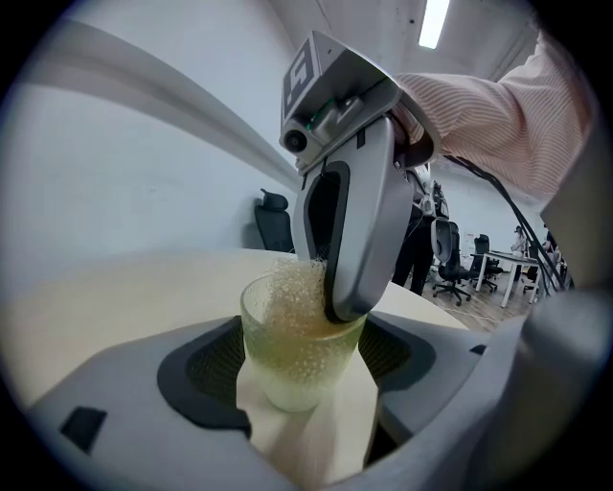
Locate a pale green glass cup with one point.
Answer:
(299, 357)

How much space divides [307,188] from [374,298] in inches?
4.02

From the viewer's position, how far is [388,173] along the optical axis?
0.069 m

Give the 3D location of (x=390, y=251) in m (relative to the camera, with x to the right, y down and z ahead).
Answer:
(0.051, 0.005, 0.077)

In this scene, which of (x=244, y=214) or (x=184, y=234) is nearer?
(x=184, y=234)

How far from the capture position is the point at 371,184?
0.242 feet

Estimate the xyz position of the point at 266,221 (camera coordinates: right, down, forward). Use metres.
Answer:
(-0.264, -0.164, 1.021)

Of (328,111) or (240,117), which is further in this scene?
(240,117)

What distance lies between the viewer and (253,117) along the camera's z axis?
693 mm

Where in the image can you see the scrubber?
(295, 293)

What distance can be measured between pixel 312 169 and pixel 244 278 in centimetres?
29.9

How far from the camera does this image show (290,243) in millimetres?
1340

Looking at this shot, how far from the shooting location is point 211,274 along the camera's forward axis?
32.9cm

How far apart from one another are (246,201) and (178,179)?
1.710 feet

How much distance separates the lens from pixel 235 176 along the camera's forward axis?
85.6cm

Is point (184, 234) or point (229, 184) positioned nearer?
point (184, 234)

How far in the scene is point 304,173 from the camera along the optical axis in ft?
0.434

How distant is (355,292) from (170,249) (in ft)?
2.571

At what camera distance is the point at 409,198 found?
0.075 m
